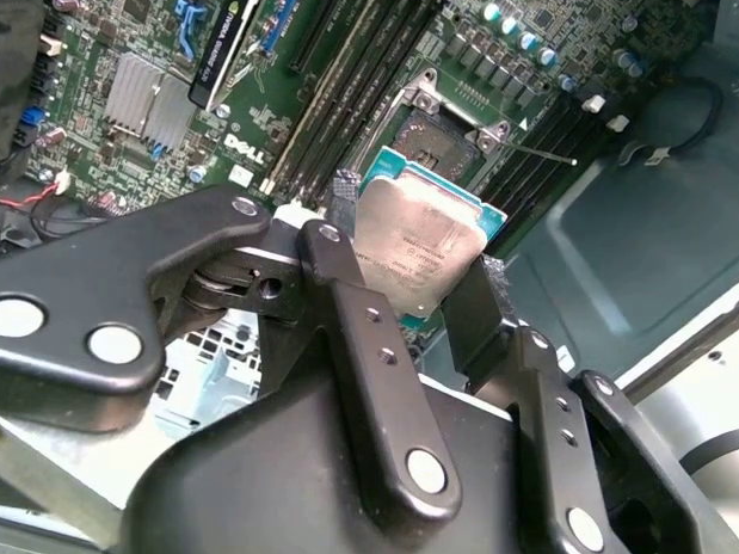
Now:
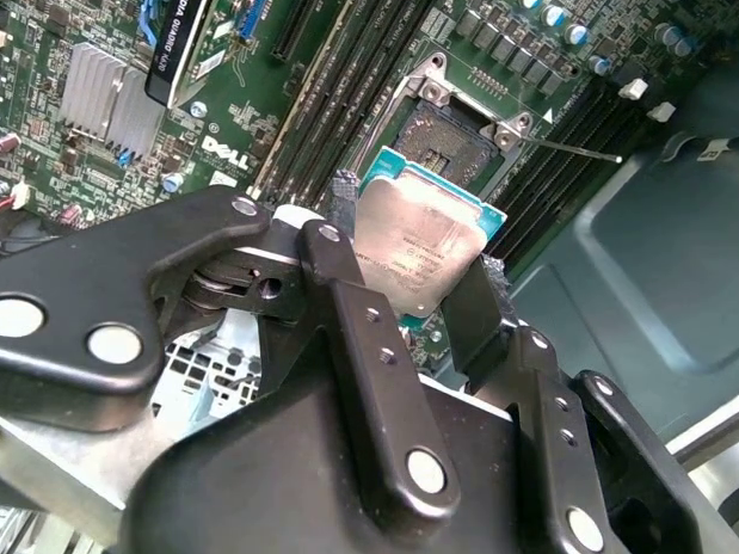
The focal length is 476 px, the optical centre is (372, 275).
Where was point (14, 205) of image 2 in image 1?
[57, 191]
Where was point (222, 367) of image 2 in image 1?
[232, 341]
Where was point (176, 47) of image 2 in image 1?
[217, 62]
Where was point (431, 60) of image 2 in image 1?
[424, 74]
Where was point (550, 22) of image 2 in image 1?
[524, 46]
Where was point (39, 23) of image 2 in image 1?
[91, 35]
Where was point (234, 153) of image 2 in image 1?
[252, 149]
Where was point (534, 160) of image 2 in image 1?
[511, 162]
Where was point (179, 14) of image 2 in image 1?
[221, 37]
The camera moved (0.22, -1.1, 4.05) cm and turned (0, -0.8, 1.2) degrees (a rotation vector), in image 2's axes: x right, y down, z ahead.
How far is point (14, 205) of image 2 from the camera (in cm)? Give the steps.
Match in image 1: (57, 191)
Lens distortion: small
With the camera's turn undone = (57, 191) rotated by (0, 0.8, -1.2) degrees = (65, 198)
Parallax in x = 65 - 14 = 51 px
Pixels from centre = 65 - 372 = -307 px
Depth = (focal length · move right - pixels from centre · move ahead) / parallax = (476 · 0.22 - (-307) · 4.05) / 51 = (104.72 - (-1243.35)) / 51 = 1348.07 / 51 = 26.4 cm
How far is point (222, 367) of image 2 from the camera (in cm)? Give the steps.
Match in image 1: (232, 341)
Lens distortion: small
With the camera's turn undone = (232, 341) rotated by (0, 0.8, -1.2) degrees = (241, 344)
Parallax in y = 344 - 367 = -23 px
Pixels from centre = 344 - 275 = 69 px
Depth = (focal length · move down - pixels from centre · move ahead) / parallax = (476 · (-1.1) - 69 · 4.05) / (-23) = (-523.6 - 279.45) / (-23) = -803.05 / (-23) = 34.9 cm
